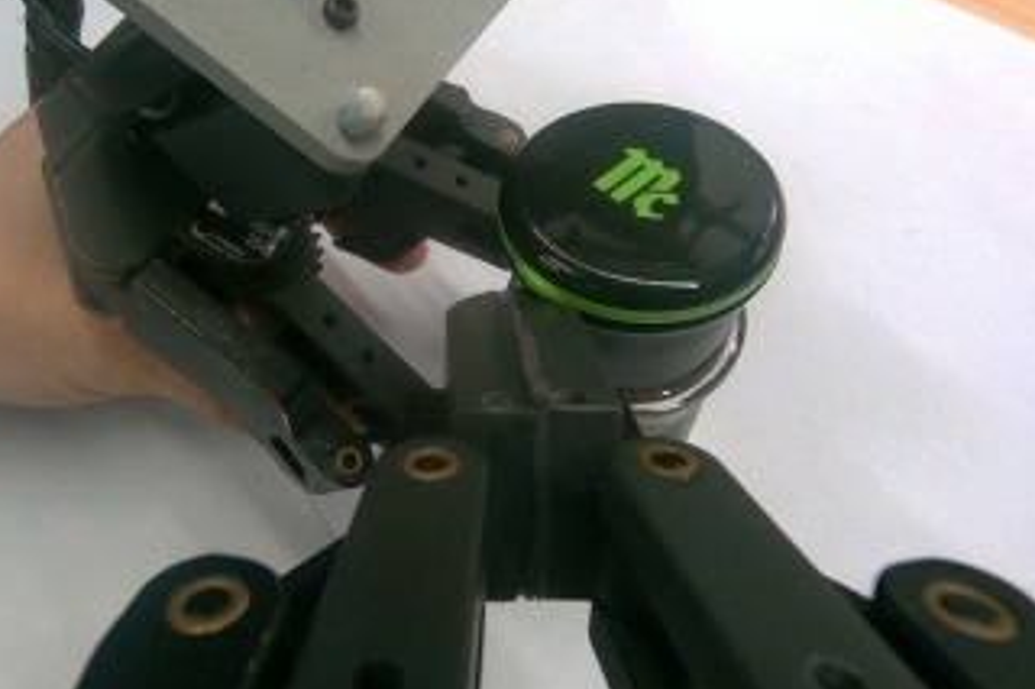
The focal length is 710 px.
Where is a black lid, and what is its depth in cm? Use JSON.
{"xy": [642, 195], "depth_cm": 9.9}
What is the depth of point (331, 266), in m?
0.236
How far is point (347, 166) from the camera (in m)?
0.081
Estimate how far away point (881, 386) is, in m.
0.191
